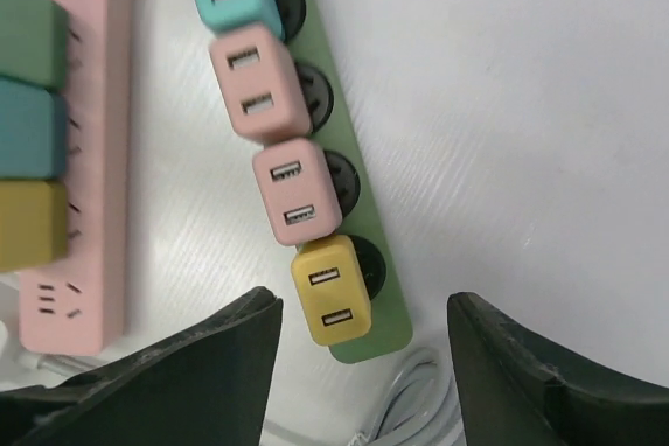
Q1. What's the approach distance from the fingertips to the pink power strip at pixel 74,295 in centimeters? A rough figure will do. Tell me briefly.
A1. Roughly 5 centimetres.

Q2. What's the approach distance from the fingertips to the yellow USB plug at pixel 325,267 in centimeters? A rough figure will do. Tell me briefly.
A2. Estimated 3 centimetres.

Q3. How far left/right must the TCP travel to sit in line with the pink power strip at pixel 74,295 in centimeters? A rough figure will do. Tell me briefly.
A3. Should be 15 centimetres to the left.

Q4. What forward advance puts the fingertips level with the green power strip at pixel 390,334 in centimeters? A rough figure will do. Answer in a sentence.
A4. The green power strip at pixel 390,334 is 3 centimetres ahead.

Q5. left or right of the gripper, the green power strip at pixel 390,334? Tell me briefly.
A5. Hmm, right.

